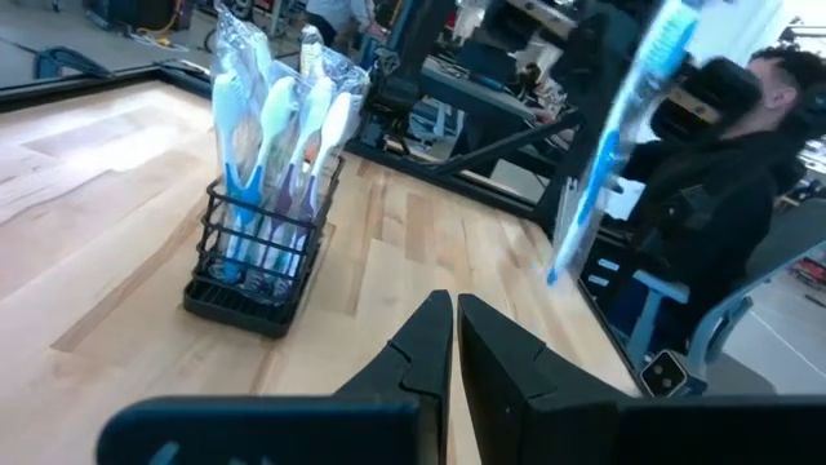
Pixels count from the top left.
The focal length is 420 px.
- If someone wants the gripper to back off from the plastic-wrapped toothbrush at <661, 52>, which way, left or right, should they move it in the camera's view?
- Left.
- Nudging the plastic-wrapped toothbrush at <661, 52> sideways with fingers on its left side in the camera's view: toward the gripper or away from the gripper?
- Away from the gripper.
